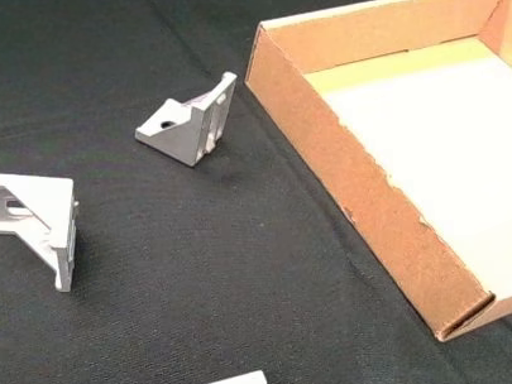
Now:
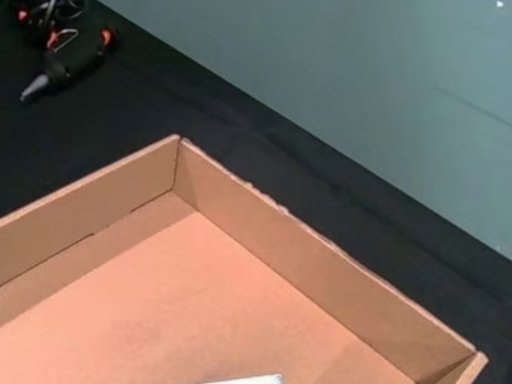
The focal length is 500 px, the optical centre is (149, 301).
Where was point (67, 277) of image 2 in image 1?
[386, 74]
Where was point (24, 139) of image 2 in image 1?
out of view
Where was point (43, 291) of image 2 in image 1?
[367, 78]
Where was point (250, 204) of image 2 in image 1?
out of view
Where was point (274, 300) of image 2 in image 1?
out of view
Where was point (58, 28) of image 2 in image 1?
out of view
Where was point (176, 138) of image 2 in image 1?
out of view
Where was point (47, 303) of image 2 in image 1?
[370, 87]
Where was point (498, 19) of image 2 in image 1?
out of view
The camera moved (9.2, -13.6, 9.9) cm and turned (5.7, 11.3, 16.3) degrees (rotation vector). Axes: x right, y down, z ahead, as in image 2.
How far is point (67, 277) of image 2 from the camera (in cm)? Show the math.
In image 1: (386, 74)
Lens distortion: small
Without the rotation = (386, 74) rotated by (-5.7, -11.3, -16.3) degrees = (211, 104)
Shift in y = 104 - 277 = -173 px
Pixels from centre = 104 - 301 = -197 px
Depth = (focal length * move down - pixels from centre * move ahead) / shift = (500 * (-13.6) - (-197) * 9.9) / (-173) = (-6800 - (-1950.3)) / (-173) = -4849.7 / (-173) = 28.0 cm
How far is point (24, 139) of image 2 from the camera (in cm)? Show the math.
In image 1: out of view, so can't triangulate
Depth ~ 34.6 cm
